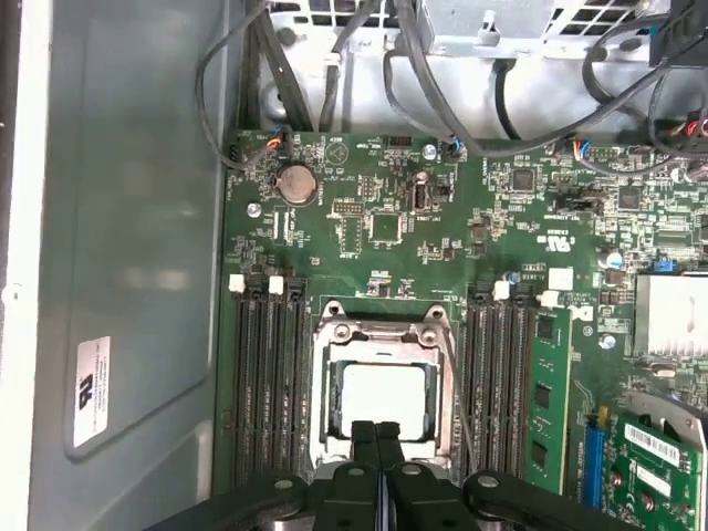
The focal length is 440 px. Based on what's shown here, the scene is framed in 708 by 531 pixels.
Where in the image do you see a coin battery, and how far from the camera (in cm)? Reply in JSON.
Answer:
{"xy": [295, 181], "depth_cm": 23.5}

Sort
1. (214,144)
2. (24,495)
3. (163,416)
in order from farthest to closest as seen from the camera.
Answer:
(214,144) → (163,416) → (24,495)

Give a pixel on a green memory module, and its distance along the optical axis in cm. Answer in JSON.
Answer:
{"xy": [550, 386], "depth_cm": 21.4}

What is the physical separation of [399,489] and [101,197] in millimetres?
119

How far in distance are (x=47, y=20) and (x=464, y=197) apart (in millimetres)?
194

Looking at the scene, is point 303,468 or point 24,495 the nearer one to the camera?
point 24,495

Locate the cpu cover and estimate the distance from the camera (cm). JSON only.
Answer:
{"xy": [382, 337], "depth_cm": 23.3}

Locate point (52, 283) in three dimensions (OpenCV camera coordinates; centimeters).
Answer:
(-7.8, 0.3, 11.3)

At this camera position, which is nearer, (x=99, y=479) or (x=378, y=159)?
(x=99, y=479)

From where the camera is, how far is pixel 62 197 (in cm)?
11.5

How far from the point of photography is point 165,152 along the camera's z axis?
17.4cm

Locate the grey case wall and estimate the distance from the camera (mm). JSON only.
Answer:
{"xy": [133, 221], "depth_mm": 152}

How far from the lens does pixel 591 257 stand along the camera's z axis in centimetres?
23.7

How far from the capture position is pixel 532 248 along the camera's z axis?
9.37 inches

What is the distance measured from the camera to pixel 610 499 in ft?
0.712

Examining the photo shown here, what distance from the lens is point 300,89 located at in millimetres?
257

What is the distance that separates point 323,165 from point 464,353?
0.128 metres

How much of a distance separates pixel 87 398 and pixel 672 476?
0.724 ft

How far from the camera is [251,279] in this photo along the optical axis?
22.4 cm

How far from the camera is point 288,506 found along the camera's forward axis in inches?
4.05

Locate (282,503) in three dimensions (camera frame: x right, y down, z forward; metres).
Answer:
(-0.016, 0.055, 0.102)
